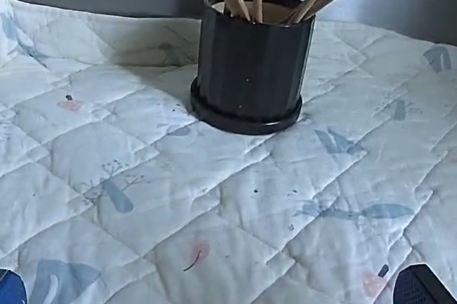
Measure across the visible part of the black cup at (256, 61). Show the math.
Real size ≈ 9.6 cm
Edges: (199, 53), (303, 69)
Apparent size = sqrt((303 - 199)^2 + (69 - 53)^2) = 105 px
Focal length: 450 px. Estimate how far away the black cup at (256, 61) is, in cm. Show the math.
Depth = focal length * real size / apparent size = 450 * 9.6 / 105 = 41.1 cm
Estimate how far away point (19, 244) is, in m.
0.282
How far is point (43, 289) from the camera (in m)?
0.255
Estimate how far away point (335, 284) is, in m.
0.277
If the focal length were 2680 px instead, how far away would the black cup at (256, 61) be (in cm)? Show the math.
Depth = focal length * real size / apparent size = 2680 * 9.6 / 105 = 245.0 cm
